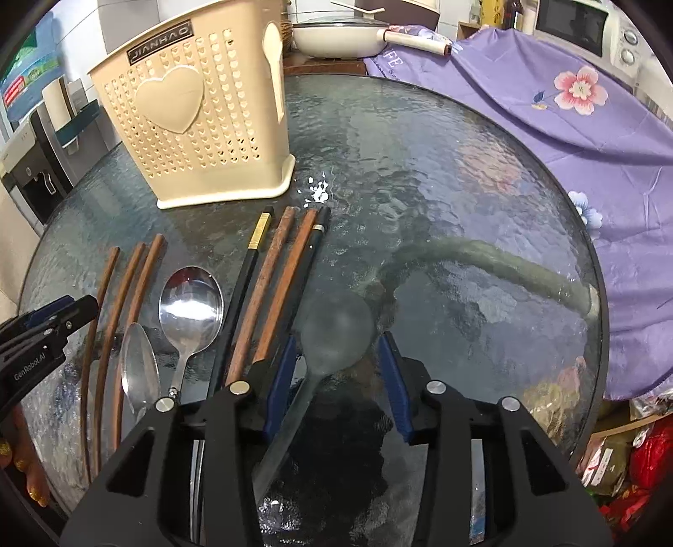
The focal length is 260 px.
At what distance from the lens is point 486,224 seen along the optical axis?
0.595 feet

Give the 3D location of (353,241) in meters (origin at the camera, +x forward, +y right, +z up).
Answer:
(0.172, 0.012, 0.020)

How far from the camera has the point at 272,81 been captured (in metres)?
0.13

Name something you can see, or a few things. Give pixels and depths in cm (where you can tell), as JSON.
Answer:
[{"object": "round glass table", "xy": [462, 189]}, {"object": "purple floral cloth", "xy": [547, 105]}, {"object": "matte grey spoon", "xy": [336, 328], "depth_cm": 13.8}, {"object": "cream perforated utensil holder", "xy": [197, 113], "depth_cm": 13.1}, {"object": "white pan", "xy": [336, 40]}]

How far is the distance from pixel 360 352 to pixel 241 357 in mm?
63

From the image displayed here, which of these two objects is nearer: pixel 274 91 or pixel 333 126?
pixel 274 91

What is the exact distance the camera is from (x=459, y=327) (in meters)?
0.14

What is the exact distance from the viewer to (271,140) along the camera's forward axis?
0.532ft

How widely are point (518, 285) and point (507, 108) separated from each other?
0.55 metres

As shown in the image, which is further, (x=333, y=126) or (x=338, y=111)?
(x=338, y=111)

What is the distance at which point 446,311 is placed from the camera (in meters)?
0.14

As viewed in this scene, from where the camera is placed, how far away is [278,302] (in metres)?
0.14

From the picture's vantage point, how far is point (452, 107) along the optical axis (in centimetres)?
33.4

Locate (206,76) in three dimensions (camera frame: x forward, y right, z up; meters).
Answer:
(0.109, -0.079, 0.119)

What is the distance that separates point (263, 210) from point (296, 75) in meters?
0.49

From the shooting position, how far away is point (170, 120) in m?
0.13

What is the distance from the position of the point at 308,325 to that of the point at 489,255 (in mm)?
135

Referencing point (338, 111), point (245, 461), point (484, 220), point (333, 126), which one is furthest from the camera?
point (338, 111)
